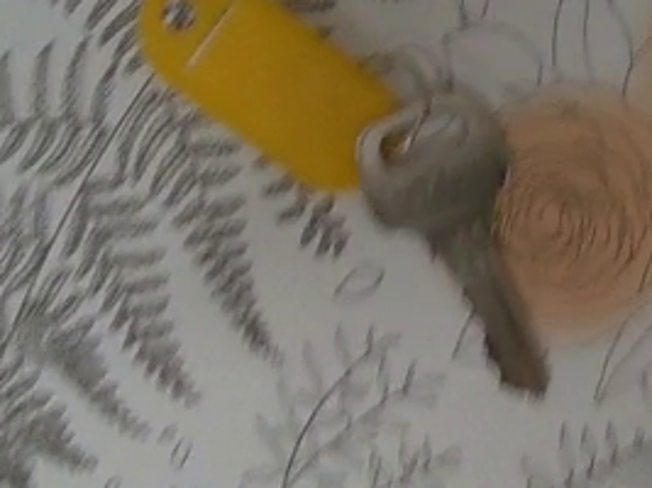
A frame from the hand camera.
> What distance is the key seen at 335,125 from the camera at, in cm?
16.3 cm
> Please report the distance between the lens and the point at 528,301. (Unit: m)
0.154 m
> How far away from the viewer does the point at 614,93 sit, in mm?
150 mm
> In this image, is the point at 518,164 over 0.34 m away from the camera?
no
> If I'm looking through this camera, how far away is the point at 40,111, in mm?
191 mm
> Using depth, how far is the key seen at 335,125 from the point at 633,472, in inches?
3.0 in
